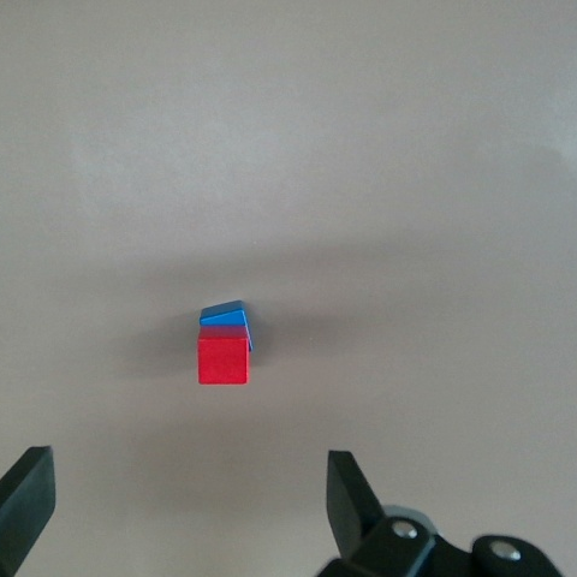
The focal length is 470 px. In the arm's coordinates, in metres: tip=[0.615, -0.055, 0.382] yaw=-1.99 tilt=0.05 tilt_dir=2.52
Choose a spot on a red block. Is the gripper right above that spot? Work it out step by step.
Red block: at (224, 345)
Spot straight below the gripper: (215, 288)
Offset right in the picture ~ 0.010 m
Offset up in the picture ~ -0.042 m
Picture right, in the arm's axes = (cos(yaw), sin(yaw)) = (cos(-1.99), sin(-1.99)) = (-0.407, -0.913)
Picture up, in the arm's axes = (-sin(yaw), cos(yaw)) = (0.913, -0.407)
Move = offset right * picture right + offset up * picture up = 0.010 * (-0.407, -0.913) + (-0.042) * (0.913, -0.407) = (-0.042, 0.008) m
New position = tip + move = (0.615, -0.055) + (-0.042, 0.008) = (0.573, -0.047) m
Distance to move = sqrt((-0.042)**2 + 0.008**2) = 0.043 m
Lined up (within 0.02 m)? 0.043 >= 0.02, so no
